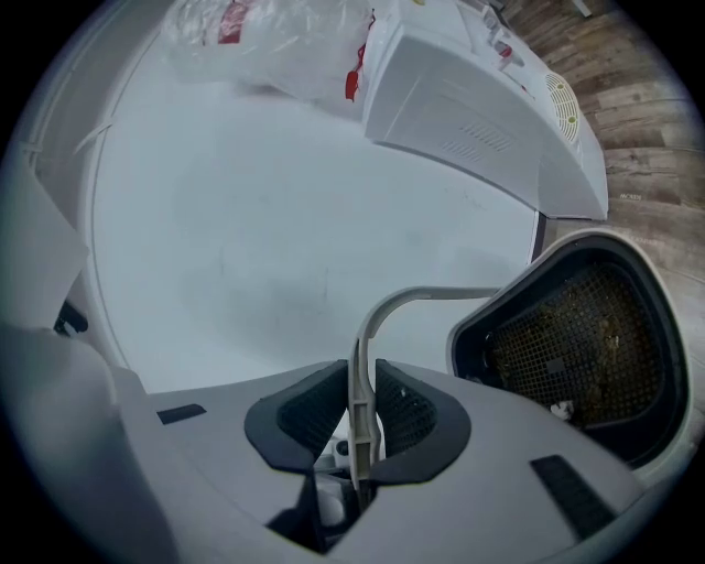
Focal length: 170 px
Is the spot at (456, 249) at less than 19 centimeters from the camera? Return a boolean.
false
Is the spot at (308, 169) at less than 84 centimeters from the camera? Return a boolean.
true
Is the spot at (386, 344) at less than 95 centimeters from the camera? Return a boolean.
true
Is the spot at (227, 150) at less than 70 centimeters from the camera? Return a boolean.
true
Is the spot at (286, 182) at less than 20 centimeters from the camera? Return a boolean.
false
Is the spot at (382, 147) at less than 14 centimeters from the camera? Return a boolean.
false
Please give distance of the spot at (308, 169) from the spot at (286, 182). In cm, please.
The spot at (286, 182) lies at a distance from the spot at (308, 169) of about 6.2 centimeters.
